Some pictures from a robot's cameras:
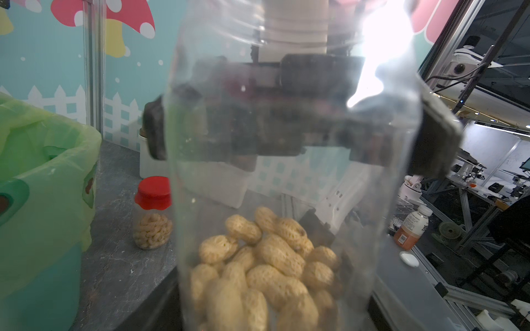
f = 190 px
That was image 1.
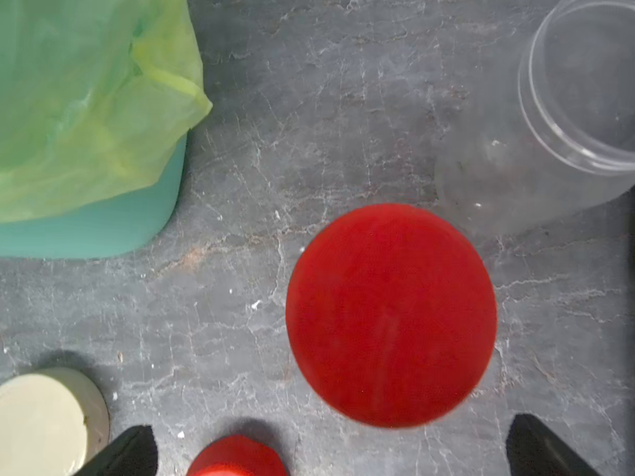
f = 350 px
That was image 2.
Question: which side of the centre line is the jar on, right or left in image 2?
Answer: Right

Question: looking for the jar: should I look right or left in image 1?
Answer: Left

